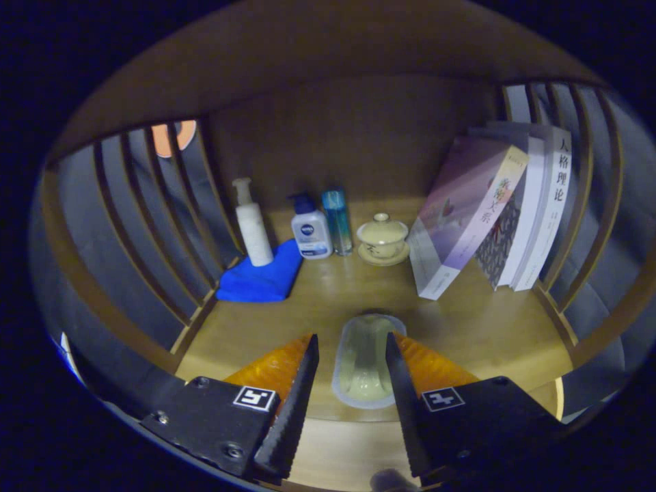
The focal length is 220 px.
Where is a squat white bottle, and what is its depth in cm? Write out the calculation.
Location: (311, 231)
Opposite edges: (292, 231), (327, 223)
Span in pixels = √((327 − 292)² + (231 − 223)²) = 36 px
Real span ≈ 6.2 cm
Depth = focal length × real span ÷ span in pixels = 220 × 6.2 ÷ 36 = 37.9 cm
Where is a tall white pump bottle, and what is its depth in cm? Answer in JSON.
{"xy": [253, 223], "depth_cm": 35.5}
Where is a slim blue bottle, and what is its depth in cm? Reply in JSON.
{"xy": [337, 219], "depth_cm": 35.8}
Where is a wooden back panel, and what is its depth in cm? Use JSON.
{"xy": [351, 137], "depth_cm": 30.0}
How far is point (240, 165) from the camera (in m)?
0.326
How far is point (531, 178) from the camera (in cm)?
16.9
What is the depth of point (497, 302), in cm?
25.2
